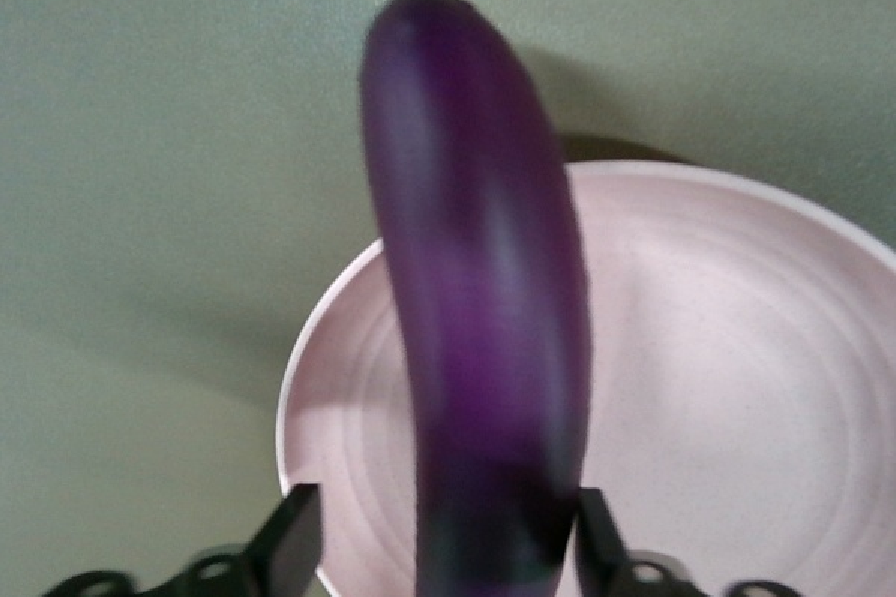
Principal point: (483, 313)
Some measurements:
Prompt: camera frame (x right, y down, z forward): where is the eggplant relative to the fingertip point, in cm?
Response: (0.9, -8.2, -6.0)

